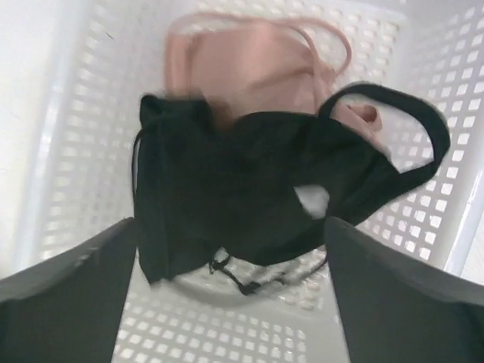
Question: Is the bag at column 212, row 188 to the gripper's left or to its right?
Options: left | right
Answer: left

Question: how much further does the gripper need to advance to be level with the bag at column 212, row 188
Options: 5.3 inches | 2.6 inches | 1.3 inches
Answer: 2.6 inches

